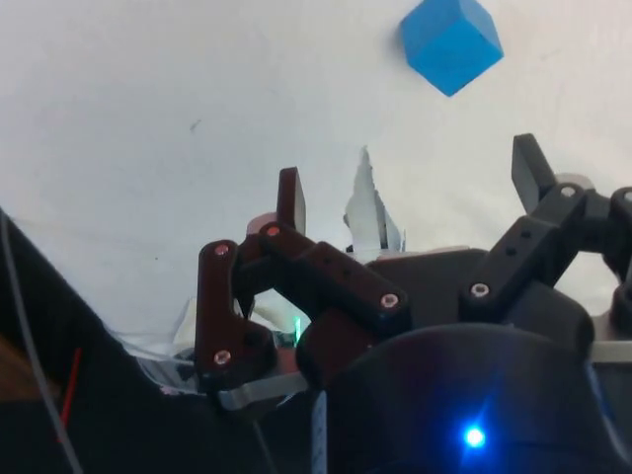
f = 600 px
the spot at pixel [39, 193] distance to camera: 598 mm.
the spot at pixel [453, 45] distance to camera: 409 mm.
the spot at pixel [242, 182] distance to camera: 587 mm.
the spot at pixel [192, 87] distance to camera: 497 mm.
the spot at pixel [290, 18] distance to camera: 448 mm.
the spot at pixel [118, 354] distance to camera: 1086 mm.
